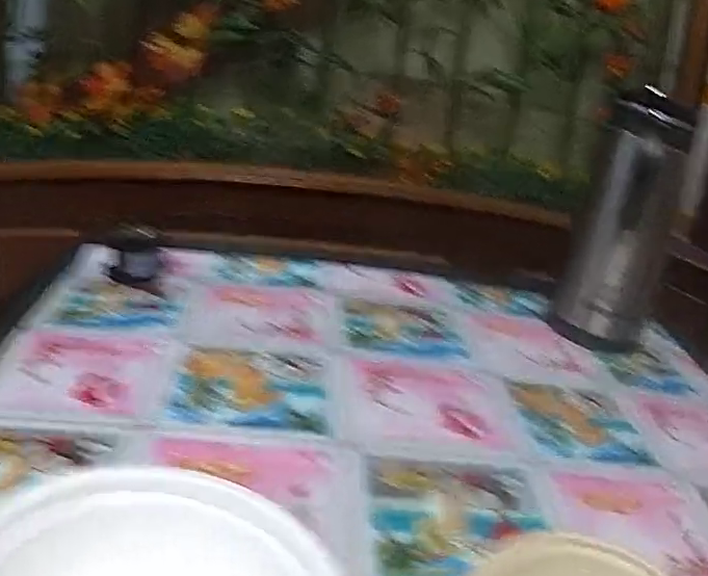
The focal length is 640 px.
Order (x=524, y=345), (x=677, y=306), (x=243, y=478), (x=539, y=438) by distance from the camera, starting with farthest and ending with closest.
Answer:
(x=677, y=306) > (x=524, y=345) > (x=539, y=438) > (x=243, y=478)

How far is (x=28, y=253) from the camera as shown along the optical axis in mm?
1408

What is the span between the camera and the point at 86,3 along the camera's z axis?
4.331ft

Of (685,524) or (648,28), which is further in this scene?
(648,28)

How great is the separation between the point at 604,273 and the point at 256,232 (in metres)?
0.920

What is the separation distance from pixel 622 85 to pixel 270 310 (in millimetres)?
1306

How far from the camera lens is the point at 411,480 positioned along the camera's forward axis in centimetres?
42.1

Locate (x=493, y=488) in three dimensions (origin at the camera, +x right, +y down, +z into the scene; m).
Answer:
(0.100, 0.137, 0.427)

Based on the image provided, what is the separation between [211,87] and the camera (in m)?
1.420

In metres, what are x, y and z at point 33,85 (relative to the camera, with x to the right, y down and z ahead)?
(-0.746, -0.537, 1.369)

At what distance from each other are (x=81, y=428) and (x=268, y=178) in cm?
106.1

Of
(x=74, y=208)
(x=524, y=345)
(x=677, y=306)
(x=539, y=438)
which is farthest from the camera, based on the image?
(x=677, y=306)

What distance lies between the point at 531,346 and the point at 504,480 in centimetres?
26.9

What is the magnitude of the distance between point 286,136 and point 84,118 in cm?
47.3

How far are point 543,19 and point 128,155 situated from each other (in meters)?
1.044

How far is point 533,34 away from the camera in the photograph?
1476 mm

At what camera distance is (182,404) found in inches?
18.37

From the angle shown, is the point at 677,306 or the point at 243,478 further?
the point at 677,306

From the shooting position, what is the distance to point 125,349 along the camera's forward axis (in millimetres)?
539

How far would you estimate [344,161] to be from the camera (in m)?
1.507

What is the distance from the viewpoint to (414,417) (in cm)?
50.0

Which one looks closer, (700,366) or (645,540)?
(645,540)

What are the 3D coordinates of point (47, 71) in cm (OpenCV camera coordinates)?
(-70.7, -56.6, 136.2)
